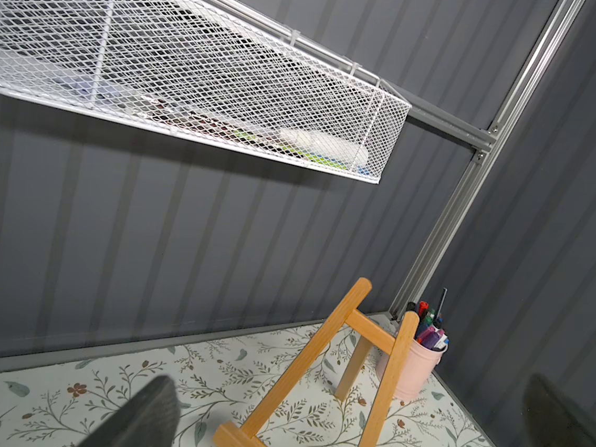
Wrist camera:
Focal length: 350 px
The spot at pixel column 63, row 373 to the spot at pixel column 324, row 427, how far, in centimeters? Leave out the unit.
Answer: 35.3
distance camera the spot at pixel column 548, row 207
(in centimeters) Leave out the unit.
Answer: 62.0
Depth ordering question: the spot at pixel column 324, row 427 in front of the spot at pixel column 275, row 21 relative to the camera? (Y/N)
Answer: N
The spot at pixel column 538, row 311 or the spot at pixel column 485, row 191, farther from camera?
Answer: spot at pixel column 485, row 191
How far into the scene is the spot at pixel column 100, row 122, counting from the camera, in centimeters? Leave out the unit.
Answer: 41.4
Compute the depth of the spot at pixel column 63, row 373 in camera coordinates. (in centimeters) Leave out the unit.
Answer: 50.4
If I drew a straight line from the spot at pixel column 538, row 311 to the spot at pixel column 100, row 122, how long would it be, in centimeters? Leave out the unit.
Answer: 75.3
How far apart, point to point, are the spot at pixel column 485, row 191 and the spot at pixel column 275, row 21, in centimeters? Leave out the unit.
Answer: 56.6
